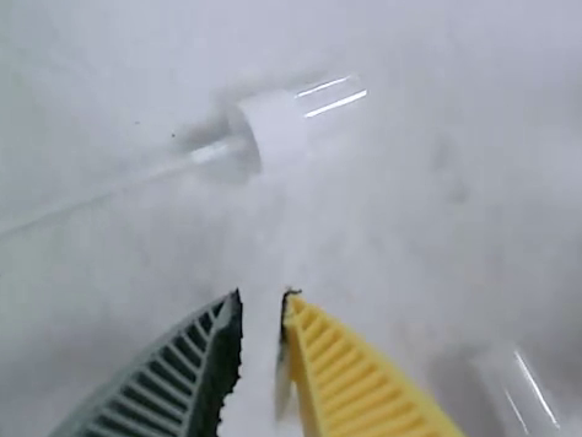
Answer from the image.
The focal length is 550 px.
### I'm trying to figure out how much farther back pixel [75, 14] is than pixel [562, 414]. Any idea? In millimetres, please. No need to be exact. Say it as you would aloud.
Thirty-seven millimetres

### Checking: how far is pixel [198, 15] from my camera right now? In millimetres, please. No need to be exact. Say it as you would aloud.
Two hundred twenty-four millimetres

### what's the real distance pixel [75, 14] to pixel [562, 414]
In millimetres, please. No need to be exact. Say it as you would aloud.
Two hundred twenty-six millimetres

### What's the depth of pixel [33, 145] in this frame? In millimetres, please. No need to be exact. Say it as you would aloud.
One hundred ninety-four millimetres

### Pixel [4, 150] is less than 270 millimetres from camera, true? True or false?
True

